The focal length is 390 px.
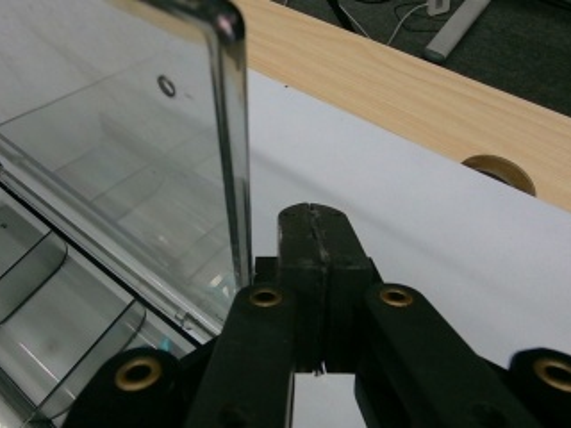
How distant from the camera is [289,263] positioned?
0.078 m

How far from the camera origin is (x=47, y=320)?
18.7cm

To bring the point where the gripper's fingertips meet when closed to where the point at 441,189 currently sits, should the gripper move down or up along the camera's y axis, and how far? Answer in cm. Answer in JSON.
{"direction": "up", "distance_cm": 2.0}

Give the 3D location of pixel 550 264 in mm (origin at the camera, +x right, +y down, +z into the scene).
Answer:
(134, 26, 199)

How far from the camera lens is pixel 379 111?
0.922 feet

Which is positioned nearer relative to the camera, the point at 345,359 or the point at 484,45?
the point at 345,359

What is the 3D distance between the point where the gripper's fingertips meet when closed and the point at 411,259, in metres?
0.109

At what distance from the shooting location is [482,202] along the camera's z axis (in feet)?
0.712

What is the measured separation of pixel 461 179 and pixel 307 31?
0.606ft

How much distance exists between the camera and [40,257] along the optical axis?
186 mm

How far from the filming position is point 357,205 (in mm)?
218

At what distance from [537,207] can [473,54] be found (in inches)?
45.92

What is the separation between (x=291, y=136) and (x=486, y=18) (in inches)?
52.74

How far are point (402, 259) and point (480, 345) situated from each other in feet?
0.172

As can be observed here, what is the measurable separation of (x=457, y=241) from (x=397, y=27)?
121.9 centimetres

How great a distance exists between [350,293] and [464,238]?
0.153 meters

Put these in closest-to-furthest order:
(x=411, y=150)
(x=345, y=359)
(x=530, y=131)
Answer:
(x=345, y=359) < (x=411, y=150) < (x=530, y=131)

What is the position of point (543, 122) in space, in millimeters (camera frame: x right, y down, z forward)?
(180, -64, 273)

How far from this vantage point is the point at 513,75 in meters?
1.143

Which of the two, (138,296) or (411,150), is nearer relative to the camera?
(138,296)

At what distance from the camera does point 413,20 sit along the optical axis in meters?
1.248

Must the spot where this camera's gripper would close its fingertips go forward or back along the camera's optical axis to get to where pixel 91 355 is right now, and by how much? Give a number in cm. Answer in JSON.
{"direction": "forward", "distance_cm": 4.6}

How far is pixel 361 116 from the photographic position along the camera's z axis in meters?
0.279

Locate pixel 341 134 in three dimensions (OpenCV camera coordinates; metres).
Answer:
(0.035, -0.049, 0.242)

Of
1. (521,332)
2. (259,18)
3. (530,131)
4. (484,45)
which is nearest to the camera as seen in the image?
(521,332)

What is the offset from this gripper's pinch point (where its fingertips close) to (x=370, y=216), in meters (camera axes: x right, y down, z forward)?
(0.040, -0.005, 0.102)

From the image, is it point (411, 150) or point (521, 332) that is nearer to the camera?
point (521, 332)
